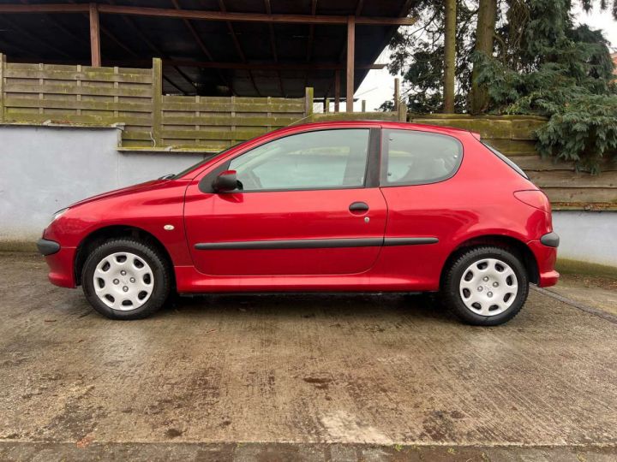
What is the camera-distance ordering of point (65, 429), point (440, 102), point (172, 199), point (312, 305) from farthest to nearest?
point (440, 102) → point (312, 305) → point (172, 199) → point (65, 429)

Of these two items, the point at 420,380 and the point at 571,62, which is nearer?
the point at 420,380

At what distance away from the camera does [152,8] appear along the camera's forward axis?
8.58 metres

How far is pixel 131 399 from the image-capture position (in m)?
2.28

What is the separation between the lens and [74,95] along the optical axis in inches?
255

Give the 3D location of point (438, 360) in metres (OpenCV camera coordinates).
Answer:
(0.82, 0.82, 2.81)

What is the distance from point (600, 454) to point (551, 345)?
1336 mm

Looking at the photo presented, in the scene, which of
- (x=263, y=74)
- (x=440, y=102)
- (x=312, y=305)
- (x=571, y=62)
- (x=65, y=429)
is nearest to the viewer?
(x=65, y=429)

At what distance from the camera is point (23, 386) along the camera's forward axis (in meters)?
2.41

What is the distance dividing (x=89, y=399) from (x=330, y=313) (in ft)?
6.55

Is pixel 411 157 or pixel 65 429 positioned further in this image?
pixel 411 157

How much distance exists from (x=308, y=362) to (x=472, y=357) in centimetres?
107

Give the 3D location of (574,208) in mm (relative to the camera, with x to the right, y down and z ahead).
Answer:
(3728, -318, 6207)

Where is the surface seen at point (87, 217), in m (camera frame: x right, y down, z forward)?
(-1.70, -0.10, 3.41)

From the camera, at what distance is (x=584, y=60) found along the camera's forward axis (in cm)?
775

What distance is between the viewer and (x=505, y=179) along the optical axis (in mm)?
3445

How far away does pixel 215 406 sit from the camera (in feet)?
7.29

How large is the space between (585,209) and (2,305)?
7034mm

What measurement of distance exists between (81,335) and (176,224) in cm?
103

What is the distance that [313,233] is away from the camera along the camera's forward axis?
336 cm

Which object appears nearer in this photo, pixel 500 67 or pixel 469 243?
pixel 469 243

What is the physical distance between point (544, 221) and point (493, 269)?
0.55 metres

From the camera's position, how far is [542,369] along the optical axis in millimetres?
2727
